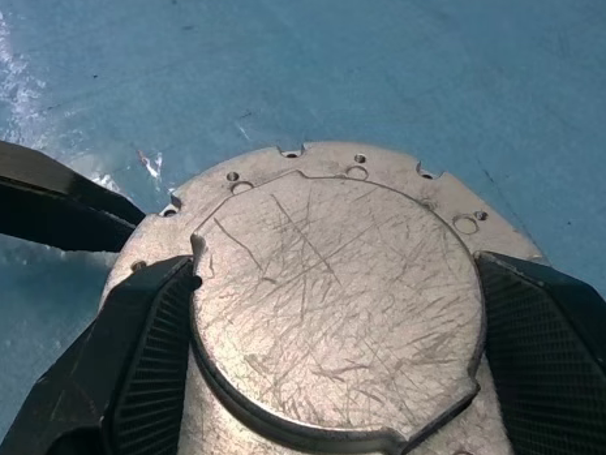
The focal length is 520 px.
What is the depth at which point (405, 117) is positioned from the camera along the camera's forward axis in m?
0.217

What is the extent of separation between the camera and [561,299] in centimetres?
7.9

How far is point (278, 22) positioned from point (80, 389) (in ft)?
0.701

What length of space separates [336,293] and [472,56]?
19.0 centimetres

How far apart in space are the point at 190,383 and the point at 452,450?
45 millimetres

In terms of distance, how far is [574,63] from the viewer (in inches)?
9.83

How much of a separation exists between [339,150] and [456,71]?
141 millimetres

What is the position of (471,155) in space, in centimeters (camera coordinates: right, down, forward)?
(6.7, -2.9, 20.9)

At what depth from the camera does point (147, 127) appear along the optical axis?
19.6cm

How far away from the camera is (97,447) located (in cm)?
6.0

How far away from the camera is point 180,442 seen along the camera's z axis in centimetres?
8.4

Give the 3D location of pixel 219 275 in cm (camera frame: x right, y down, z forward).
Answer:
(-1.6, 0.9, 10.0)

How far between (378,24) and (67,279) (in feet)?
0.606

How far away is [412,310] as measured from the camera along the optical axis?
3.73 inches

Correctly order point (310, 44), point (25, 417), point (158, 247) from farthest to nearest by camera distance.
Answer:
point (310, 44) > point (158, 247) > point (25, 417)

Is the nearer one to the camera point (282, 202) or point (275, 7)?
point (282, 202)

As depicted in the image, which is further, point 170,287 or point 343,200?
point 343,200

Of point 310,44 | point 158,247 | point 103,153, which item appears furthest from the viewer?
point 310,44

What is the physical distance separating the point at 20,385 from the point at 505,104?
213 mm

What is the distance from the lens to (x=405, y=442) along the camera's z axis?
3.24 inches

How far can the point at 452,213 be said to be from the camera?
0.113 m

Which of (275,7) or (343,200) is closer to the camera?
(343,200)

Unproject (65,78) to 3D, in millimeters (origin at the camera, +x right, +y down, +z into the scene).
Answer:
(-100, -63, 209)
